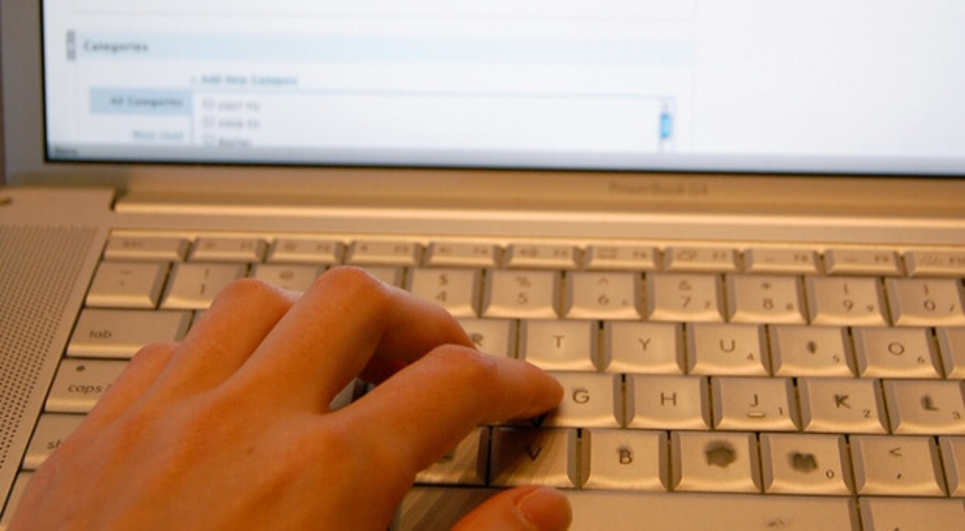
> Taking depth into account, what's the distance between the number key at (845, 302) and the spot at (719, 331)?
Just about 0.030m.
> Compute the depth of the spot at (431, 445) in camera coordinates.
Roughly 0.237m from the viewpoint.
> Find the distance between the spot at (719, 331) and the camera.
0.281m or so.
